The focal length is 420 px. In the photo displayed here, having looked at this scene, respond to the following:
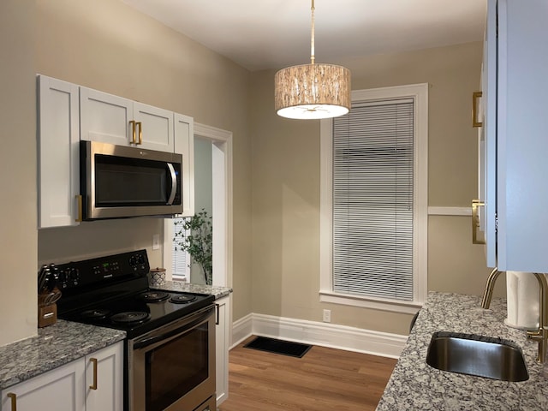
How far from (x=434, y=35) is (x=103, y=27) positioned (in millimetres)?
2526

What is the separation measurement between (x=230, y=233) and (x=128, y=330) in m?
2.15

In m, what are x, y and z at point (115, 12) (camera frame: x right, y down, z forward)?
(-1.05, -1.27, 2.80)

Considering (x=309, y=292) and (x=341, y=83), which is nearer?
(x=341, y=83)

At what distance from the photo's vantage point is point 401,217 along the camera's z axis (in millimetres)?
3895

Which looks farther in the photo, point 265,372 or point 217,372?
point 265,372

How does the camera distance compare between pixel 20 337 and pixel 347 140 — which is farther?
pixel 347 140

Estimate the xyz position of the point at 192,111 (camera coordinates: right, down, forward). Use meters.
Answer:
(-0.68, -0.78, 3.55)

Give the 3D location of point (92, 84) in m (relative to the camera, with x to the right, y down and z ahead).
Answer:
(-1.13, -0.75, 2.63)

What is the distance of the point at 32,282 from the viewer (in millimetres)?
1919

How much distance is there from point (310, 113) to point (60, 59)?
4.84 feet

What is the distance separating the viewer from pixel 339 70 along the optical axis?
2322mm

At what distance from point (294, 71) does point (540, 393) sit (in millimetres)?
1798

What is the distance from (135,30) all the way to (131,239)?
145cm

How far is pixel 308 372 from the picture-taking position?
361cm

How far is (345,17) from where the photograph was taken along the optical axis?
313cm

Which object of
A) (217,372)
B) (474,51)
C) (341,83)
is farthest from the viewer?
(474,51)

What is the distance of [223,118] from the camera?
4012 mm

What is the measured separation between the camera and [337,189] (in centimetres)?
414

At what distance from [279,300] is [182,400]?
7.09ft

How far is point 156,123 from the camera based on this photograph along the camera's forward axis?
104 inches

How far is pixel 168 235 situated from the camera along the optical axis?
3.22 meters

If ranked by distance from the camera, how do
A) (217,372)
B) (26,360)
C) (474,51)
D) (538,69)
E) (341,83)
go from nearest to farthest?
(538,69) → (26,360) → (341,83) → (217,372) → (474,51)
